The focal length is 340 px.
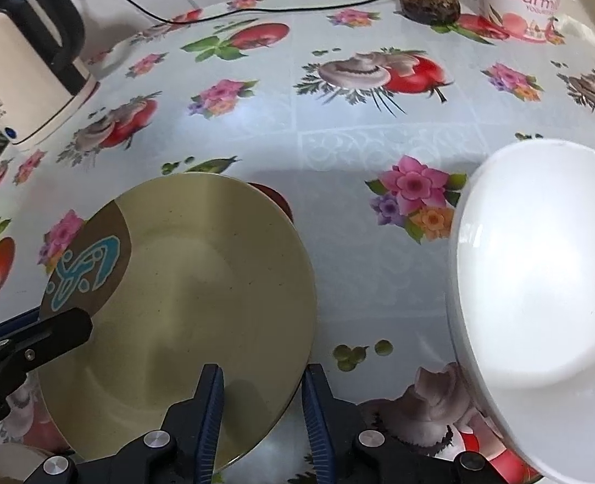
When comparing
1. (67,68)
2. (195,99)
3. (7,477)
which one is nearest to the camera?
(7,477)

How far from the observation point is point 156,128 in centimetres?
25.4

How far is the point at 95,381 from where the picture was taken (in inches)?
4.98

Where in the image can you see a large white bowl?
[578,309]

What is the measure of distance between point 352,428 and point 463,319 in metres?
0.04

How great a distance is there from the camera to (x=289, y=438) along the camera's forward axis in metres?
0.13

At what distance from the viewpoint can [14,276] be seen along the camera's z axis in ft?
0.68

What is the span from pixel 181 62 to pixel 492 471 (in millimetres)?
399

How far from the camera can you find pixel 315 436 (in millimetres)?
85

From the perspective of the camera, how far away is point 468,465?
60 millimetres

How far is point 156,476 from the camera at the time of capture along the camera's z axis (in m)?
0.06

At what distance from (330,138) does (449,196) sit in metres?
0.08

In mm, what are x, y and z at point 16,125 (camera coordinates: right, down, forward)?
(-329, -157, 286)

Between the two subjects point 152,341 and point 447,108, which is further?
point 447,108

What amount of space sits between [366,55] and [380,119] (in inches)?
3.63

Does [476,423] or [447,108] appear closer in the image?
[476,423]

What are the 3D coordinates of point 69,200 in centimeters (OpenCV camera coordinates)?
(-18.8, -4.1, 23.5)

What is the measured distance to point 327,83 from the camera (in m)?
0.24
